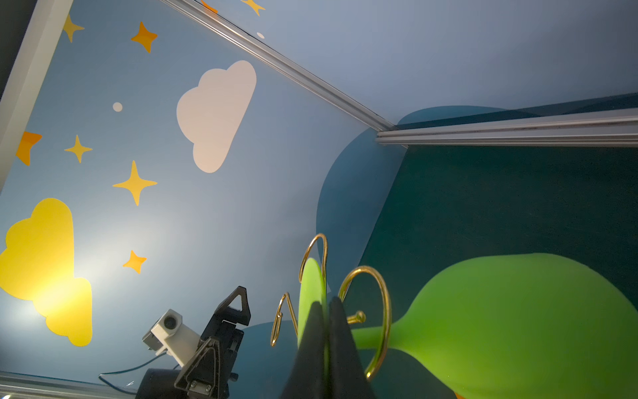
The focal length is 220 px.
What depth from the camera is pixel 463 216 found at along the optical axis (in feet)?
1.51

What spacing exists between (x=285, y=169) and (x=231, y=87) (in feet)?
0.85

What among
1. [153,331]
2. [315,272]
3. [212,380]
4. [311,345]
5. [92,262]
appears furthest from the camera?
[92,262]

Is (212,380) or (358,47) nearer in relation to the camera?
(212,380)

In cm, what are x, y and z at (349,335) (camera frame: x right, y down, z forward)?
(0.9, 4.6, 7.2)

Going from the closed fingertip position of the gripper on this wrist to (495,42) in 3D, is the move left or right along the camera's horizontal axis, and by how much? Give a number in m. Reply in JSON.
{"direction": "right", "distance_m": 0.216}

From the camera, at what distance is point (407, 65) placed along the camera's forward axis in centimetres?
39.4

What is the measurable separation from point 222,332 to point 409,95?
575mm

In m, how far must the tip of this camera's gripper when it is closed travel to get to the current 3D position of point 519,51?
0.36

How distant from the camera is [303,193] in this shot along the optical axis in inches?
28.29

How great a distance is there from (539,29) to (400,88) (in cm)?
25.1

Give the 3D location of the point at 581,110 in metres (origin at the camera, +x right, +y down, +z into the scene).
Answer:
(0.356, -0.092, 0.305)

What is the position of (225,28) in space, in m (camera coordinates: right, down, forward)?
(-0.244, -0.368, 0.571)

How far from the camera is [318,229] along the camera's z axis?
2.457 ft

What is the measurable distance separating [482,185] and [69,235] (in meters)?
1.00

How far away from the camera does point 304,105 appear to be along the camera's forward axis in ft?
2.21

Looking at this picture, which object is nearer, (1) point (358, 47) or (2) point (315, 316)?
(2) point (315, 316)

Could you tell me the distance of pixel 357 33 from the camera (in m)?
0.37

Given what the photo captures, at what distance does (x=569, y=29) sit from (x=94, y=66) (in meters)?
0.87

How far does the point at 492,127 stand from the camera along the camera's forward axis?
1.251 feet

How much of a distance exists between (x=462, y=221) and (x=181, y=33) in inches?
30.96

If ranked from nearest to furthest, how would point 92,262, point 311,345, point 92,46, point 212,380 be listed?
1. point 311,345
2. point 212,380
3. point 92,46
4. point 92,262

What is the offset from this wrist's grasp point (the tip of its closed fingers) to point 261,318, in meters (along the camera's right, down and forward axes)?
(-0.200, 0.375, 0.655)

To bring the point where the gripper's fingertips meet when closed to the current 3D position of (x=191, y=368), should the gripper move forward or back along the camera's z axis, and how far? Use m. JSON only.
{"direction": "forward", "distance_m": 0.207}

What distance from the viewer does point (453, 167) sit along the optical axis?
0.53m

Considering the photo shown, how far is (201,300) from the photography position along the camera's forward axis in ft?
2.27

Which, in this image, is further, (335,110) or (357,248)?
(357,248)
